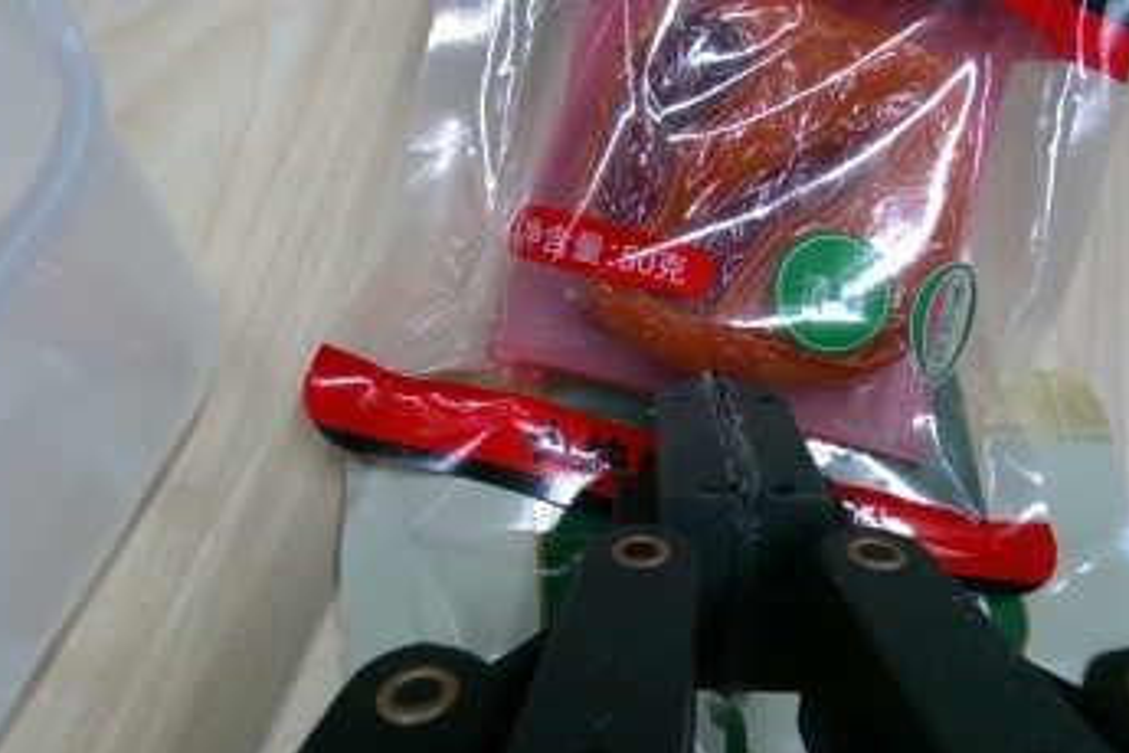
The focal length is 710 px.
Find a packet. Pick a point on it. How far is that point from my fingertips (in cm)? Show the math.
Where the fingertips would meet: at (712, 440), depth ~ 11.4 cm
Packet: at (751, 188), depth ~ 8.9 cm
Forward = object depth - fingertip depth = 8.9 - 11.4 = -2.5 cm
Right of the fingertips ~ 0.3 cm
Down from the fingertips ~ -3.3 cm
Distance = sqrt(forward**2 + right**2 + down**2) = sqrt((-2.5)**2 + 0.3**2 + (-3.3)**2) = 4.2 cm
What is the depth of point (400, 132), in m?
0.134
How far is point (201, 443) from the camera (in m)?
0.107
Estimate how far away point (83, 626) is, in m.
0.096
